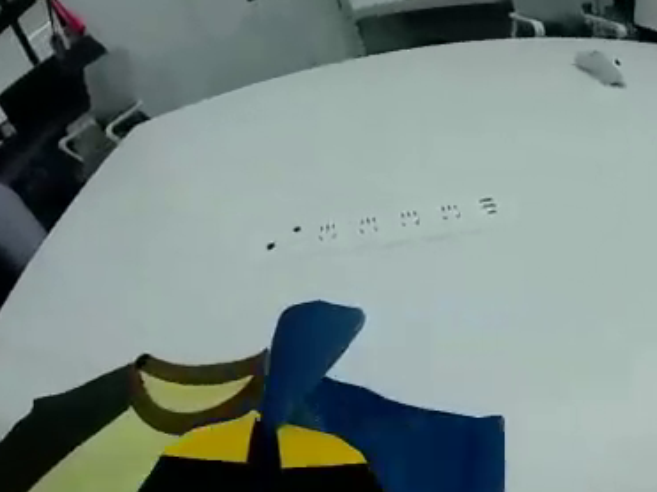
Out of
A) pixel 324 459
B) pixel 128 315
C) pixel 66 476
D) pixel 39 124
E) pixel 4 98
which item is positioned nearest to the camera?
pixel 324 459

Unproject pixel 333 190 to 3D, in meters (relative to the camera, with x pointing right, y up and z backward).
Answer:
(0.007, 0.064, -0.432)

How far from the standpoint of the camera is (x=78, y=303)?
391mm

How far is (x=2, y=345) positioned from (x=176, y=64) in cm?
222.8

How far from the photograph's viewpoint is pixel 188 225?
0.45 meters

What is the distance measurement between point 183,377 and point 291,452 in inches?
9.03

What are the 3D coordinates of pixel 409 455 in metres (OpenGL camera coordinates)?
(0.056, -0.128, -0.202)

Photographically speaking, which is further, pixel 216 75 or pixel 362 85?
pixel 216 75

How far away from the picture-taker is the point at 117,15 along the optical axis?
5.675ft

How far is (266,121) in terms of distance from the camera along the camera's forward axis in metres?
0.64

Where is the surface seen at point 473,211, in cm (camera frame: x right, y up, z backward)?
(14.7, 3.4, -35.5)

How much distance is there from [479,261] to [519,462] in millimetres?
173

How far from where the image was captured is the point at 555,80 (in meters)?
0.54

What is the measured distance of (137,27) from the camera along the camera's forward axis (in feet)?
5.96

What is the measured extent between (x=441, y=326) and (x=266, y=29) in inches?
94.45

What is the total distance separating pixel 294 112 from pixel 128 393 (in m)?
0.53

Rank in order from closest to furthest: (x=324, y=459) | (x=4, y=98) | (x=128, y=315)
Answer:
1. (x=324, y=459)
2. (x=128, y=315)
3. (x=4, y=98)

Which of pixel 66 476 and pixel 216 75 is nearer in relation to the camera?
pixel 66 476

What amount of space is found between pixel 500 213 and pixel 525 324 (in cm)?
12.8

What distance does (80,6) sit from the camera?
1618mm

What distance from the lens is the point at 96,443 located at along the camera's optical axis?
240 millimetres

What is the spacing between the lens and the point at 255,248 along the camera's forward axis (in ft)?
1.28

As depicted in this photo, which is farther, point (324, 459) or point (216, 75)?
point (216, 75)
